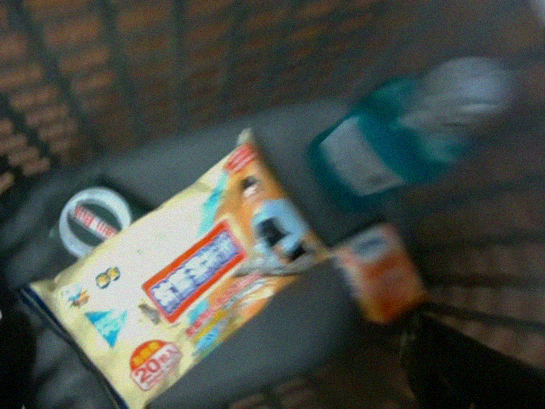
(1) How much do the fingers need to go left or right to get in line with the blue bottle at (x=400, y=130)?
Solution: 11.3 cm right
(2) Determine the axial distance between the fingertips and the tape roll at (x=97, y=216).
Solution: about 19.5 cm
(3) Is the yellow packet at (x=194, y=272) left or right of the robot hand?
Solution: left
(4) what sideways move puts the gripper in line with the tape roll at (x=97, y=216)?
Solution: 10.1 cm left
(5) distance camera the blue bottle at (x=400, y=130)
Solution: about 23.1 cm
